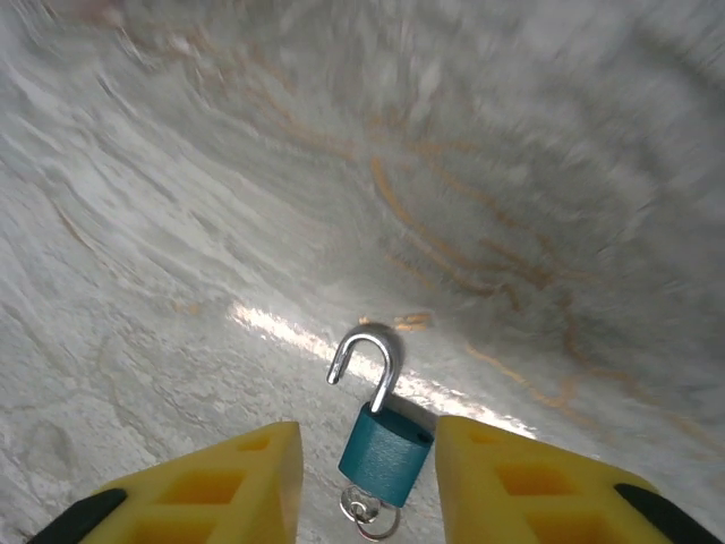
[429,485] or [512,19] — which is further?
[429,485]

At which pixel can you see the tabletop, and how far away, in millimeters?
(171, 285), 164 millimeters

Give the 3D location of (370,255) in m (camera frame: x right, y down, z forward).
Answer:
(0.002, -0.005, 0.137)

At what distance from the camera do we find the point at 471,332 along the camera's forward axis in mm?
131

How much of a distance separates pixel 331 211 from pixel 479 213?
4.5cm

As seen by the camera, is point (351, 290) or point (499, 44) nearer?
point (499, 44)

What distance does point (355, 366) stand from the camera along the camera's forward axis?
0.145 m

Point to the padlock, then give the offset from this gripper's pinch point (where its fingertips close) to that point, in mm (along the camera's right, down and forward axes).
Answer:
(385, 452), offset (6, 20, 42)

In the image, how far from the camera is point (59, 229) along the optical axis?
178mm

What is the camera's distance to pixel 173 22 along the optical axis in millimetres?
146

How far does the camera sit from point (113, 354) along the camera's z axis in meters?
0.180

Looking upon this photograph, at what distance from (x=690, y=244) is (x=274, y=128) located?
0.121 m

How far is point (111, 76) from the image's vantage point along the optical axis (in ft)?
0.518

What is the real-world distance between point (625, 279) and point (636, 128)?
38 millimetres

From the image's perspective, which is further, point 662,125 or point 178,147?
point 178,147

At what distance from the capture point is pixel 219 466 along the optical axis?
2.83 inches

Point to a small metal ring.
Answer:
(365, 513)

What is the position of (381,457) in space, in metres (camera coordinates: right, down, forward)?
(0.005, 0.057, 0.136)

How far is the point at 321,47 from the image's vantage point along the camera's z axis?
132mm
